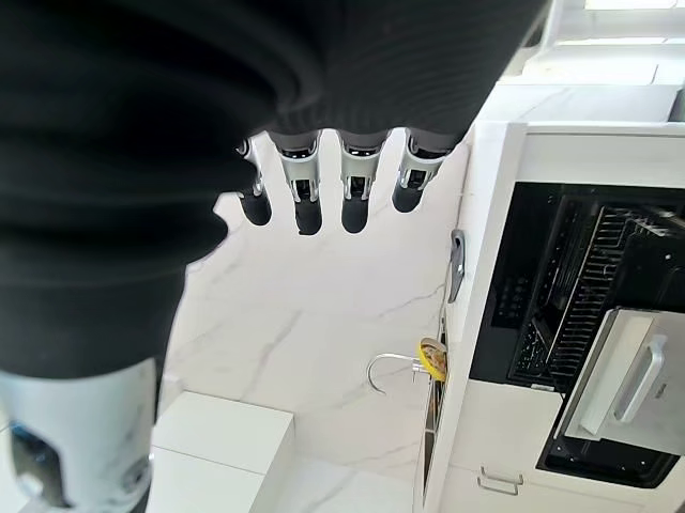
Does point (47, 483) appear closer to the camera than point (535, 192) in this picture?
yes
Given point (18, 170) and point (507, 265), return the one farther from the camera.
point (507, 265)
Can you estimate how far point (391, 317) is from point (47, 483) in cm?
153.6 centimetres
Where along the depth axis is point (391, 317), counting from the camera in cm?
155.3 centimetres
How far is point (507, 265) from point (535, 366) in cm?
31.6 centimetres
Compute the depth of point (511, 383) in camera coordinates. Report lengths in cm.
94.7 centimetres
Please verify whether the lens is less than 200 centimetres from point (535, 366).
yes
